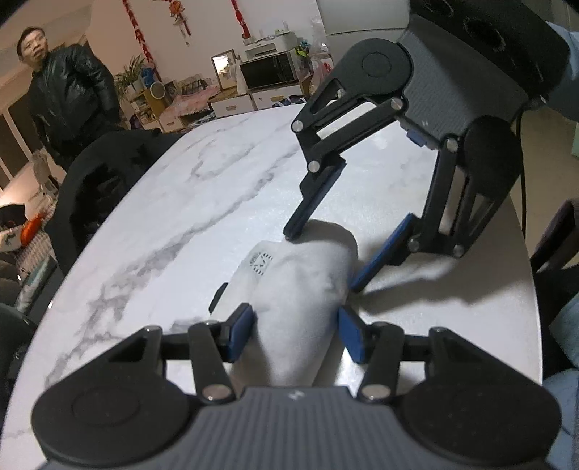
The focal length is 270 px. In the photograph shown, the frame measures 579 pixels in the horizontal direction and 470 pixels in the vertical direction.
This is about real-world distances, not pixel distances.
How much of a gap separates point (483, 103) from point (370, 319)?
0.164 metres

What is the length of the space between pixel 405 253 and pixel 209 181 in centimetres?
31.0

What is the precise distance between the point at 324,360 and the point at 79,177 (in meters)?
0.838

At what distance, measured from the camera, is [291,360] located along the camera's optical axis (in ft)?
0.454

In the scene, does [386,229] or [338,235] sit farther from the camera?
[386,229]

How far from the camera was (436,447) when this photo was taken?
36 millimetres

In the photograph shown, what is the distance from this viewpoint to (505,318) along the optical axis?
14.9 centimetres

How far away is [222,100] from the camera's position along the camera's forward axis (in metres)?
2.190

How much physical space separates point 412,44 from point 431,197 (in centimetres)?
10.0

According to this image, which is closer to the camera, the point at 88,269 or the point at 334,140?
the point at 334,140

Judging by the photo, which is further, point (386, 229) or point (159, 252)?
point (159, 252)

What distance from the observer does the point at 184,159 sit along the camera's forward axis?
469 mm

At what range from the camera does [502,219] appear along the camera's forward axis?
202 millimetres

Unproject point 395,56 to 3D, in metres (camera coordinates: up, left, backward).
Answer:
(0.119, -0.059, -0.126)

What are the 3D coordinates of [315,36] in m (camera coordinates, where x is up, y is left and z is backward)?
(1.767, -0.138, -1.718)

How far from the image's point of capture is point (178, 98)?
8.231 feet

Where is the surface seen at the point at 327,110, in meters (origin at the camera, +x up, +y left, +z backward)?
(0.088, -0.018, -0.153)

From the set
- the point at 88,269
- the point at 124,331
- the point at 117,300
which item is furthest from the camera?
the point at 88,269

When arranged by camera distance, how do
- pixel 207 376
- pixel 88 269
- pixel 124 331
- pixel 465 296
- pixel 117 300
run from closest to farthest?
1. pixel 207 376
2. pixel 465 296
3. pixel 124 331
4. pixel 117 300
5. pixel 88 269

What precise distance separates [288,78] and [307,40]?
1.448 feet

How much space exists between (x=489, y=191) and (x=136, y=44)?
11.856ft

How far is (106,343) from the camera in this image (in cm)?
22.6

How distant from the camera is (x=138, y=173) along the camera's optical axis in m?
0.770
